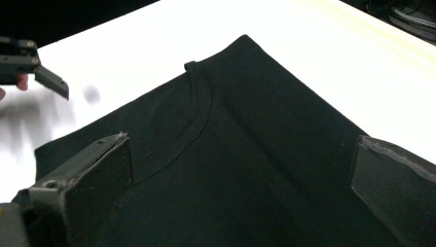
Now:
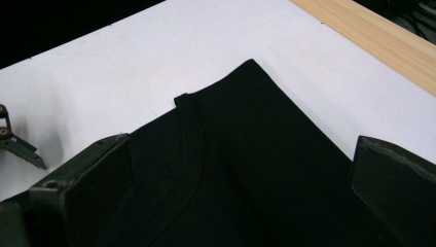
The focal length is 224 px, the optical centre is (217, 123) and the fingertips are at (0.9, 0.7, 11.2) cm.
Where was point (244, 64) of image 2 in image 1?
[239, 38]
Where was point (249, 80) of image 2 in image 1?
[244, 50]
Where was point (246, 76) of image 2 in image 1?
[242, 48]
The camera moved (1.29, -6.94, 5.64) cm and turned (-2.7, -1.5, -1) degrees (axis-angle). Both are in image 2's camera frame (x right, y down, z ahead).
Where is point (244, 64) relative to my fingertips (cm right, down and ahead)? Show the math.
Same point in image 1: (239, 38)
Lens distortion: small
Corrected for the turn = (239, 38) rotated by (2.7, 1.5, 1) degrees = (247, 26)
Parallax in y = 26 - 64 = -38 px
Pixels from centre = 26 - 123 = -97 px
Depth = (focal length · move down - pixels from centre · move ahead) / parallax = (224 · (-6.94) - (-97) · 5.64) / (-38) = (-1554.56 - (-547.08)) / (-38) = -1007.48 / (-38) = 26.5 cm
Right of the camera = (x - centre x) · depth / focal length = (244 - 217) · 26.5 / 224 = 3.2 cm
Down from the camera = (y - centre y) · depth / focal length = (64 - 123) · 26.5 / 224 = -7.0 cm
From the fingertips = (right, down, depth) - fingertips = (3.2, -7.0, 26.5) - (0.9, 0.7, 11.2) = (2.3, -7.7, 15.3) cm
Between the fingers? no
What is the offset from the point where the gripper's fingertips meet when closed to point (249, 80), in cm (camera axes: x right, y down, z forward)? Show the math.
Same point in image 1: (244, 50)
Lens distortion: small
Corrected for the turn = (244, 50) rotated by (2.7, 1.5, 1) degrees = (252, 38)
Parallax in y = 38 - 80 = -42 px
Pixels from centre = 38 - 123 = -85 px
Depth = (focal length · move down - pixels from centre · move ahead) / parallax = (224 · (-6.94) - (-85) · 5.64) / (-42) = (-1554.56 - (-479.4)) / (-42) = -1075.16 / (-42) = 25.6 cm
Right of the camera = (x - centre x) · depth / focal length = (249 - 217) · 25.6 / 224 = 3.7 cm
Down from the camera = (y - centre y) · depth / focal length = (80 - 123) · 25.6 / 224 = -4.9 cm
From the fingertips = (right, down, depth) - fingertips = (3.7, -4.9, 25.6) - (0.9, 0.7, 11.2) = (2.8, -5.6, 14.4) cm
Between the fingers? no
